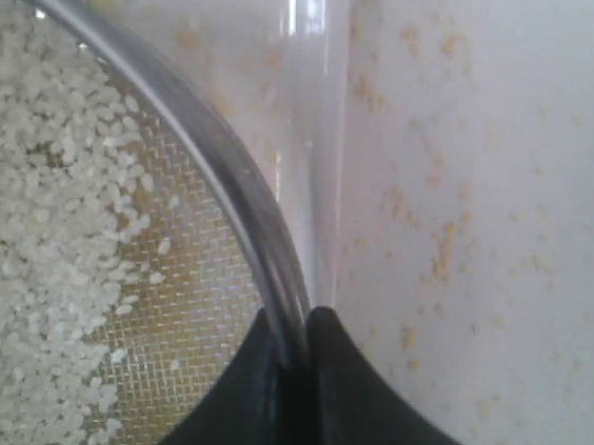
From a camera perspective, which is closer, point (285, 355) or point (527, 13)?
point (285, 355)

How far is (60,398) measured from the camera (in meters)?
0.15

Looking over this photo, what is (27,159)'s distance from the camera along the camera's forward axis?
14.0 cm

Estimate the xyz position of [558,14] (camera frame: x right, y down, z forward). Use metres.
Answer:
(0.065, -0.052, 0.131)

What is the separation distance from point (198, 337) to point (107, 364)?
0.03 meters

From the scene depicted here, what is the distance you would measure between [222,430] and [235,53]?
103 millimetres

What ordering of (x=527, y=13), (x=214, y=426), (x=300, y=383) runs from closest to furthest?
(x=214, y=426), (x=300, y=383), (x=527, y=13)

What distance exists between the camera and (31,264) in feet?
0.48

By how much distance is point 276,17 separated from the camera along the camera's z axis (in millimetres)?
138

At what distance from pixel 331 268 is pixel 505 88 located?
0.220 feet

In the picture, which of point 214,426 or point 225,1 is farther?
point 225,1

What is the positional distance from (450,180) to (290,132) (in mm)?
46

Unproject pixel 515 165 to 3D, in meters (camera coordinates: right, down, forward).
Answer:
(0.058, -0.015, 0.140)

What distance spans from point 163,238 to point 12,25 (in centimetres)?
6.6

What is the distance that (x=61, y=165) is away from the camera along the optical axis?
0.459 feet

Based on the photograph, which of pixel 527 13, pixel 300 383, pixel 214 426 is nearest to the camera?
pixel 214 426

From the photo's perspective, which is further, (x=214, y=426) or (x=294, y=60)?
(x=294, y=60)

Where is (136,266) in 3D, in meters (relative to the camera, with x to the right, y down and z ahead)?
(-0.045, 0.013, 0.147)

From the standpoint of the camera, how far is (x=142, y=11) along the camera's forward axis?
0.14 m

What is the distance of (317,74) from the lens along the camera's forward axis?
0.14m

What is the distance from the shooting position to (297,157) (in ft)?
0.48

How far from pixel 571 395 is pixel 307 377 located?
0.318ft

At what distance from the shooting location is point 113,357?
0.496 ft
